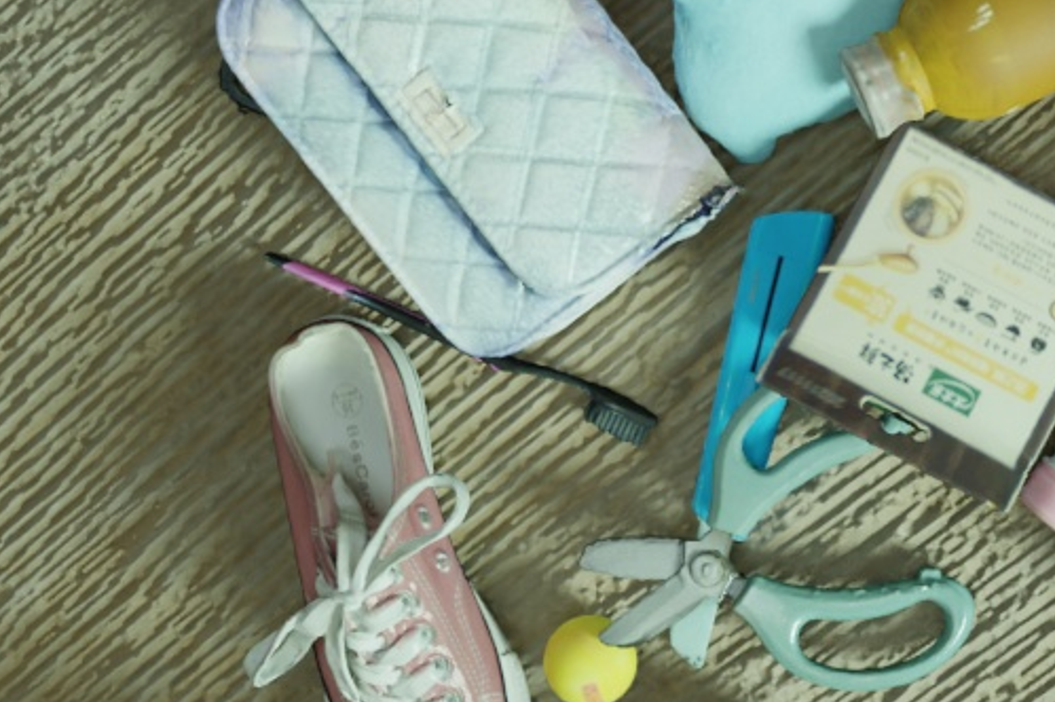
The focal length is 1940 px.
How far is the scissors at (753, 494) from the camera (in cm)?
81.9
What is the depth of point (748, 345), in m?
0.82
